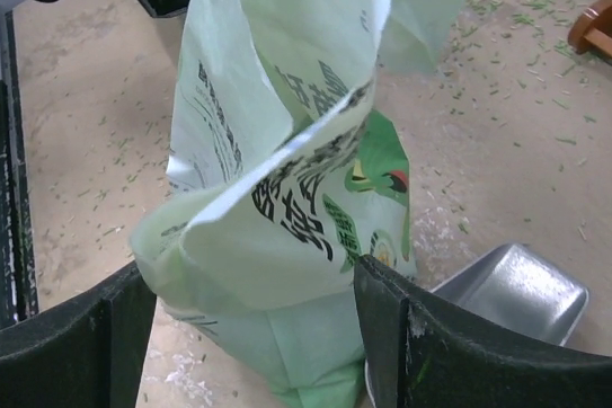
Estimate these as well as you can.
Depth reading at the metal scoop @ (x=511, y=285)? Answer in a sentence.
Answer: The camera is separated from the metal scoop @ (x=511, y=285) by 10.7 inches.
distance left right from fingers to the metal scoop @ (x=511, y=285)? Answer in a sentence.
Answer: The side offset from the fingertips to the metal scoop @ (x=511, y=285) works out to 6.2 inches right.
